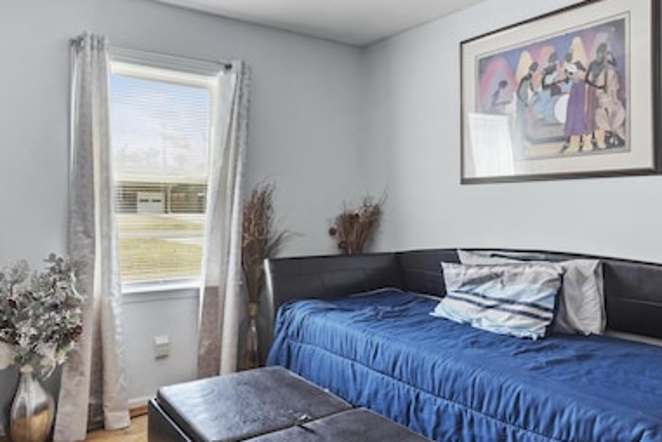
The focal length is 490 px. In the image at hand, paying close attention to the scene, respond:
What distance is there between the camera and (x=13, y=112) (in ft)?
8.28

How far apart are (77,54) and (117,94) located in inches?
12.6

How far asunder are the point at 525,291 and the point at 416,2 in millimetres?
1883

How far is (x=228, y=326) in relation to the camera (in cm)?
318

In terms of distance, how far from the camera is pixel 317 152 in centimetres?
380

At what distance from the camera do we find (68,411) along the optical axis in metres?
2.55

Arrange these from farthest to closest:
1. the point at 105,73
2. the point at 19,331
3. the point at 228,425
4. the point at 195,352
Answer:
1. the point at 195,352
2. the point at 105,73
3. the point at 19,331
4. the point at 228,425

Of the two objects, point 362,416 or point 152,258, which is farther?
point 152,258

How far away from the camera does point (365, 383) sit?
2329 mm

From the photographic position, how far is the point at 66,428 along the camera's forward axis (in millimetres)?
2539

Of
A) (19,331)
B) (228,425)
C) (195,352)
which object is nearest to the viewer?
(228,425)

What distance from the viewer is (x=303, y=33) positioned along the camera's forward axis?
3.69 meters

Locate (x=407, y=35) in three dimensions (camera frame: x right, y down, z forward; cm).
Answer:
(54, -136, 367)

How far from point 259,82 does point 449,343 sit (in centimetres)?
222

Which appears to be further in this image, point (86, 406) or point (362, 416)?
point (86, 406)

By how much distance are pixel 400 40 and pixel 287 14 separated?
36.0 inches

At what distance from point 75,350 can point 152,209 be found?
94 cm

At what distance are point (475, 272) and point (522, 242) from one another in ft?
1.36

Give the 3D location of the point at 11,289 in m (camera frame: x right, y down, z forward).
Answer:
(-1.59, 0.34, 2.32)

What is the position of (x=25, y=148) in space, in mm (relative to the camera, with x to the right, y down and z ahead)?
(-1689, -397, 2564)

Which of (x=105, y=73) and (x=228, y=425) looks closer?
(x=228, y=425)

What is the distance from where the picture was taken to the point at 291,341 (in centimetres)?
285

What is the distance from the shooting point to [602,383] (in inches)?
70.6
